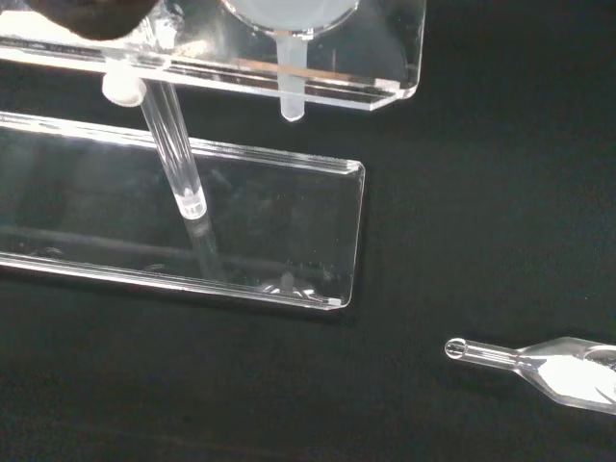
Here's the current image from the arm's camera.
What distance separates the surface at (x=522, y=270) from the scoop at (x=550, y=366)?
About 0.058 m
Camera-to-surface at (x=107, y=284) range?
About 0.333 m
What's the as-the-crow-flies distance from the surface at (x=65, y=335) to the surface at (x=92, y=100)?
About 0.154 m
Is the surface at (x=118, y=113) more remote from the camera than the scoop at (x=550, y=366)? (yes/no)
Yes
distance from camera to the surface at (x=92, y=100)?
About 0.382 m
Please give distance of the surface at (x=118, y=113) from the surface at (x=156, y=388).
About 0.178 m
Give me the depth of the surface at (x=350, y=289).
About 0.337 m
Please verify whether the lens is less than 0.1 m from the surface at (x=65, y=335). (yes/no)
No
